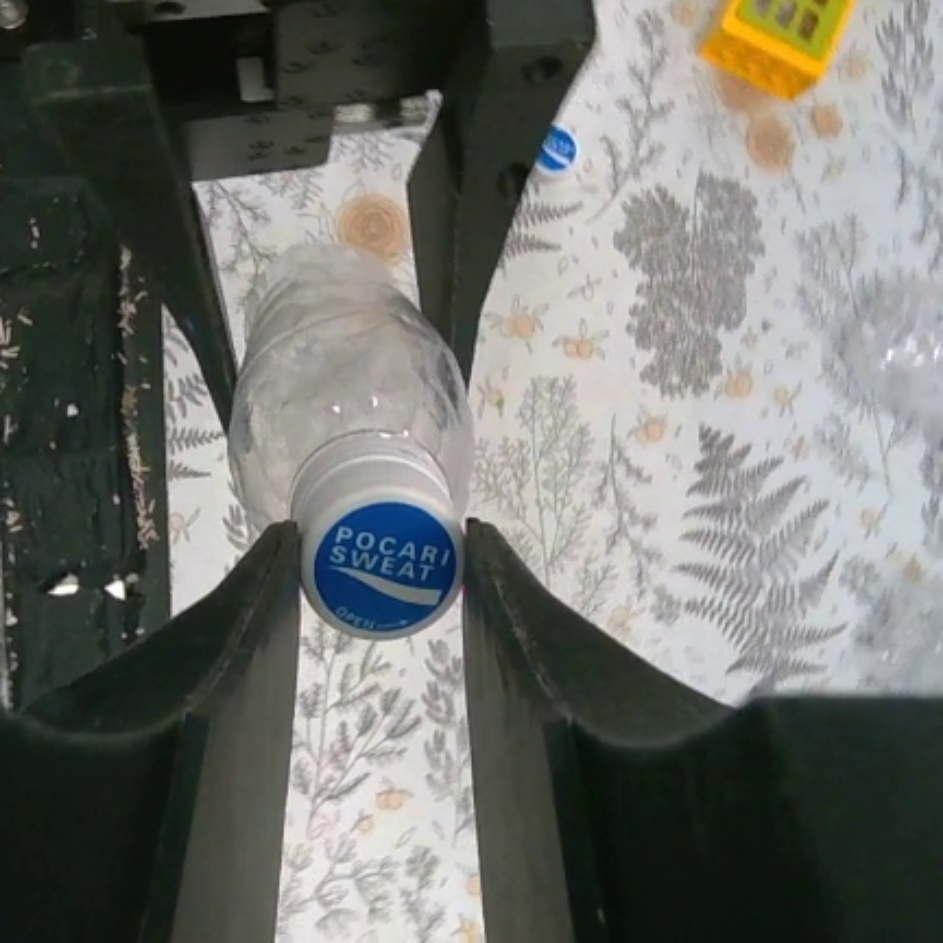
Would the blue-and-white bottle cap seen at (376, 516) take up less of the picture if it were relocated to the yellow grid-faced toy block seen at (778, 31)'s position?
Yes
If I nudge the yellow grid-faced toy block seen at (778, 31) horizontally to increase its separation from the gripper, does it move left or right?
Right
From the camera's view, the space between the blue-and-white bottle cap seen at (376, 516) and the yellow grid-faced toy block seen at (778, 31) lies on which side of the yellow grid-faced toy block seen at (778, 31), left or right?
Left
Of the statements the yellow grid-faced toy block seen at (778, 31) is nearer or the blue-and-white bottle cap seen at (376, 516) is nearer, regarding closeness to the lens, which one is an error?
The yellow grid-faced toy block is nearer
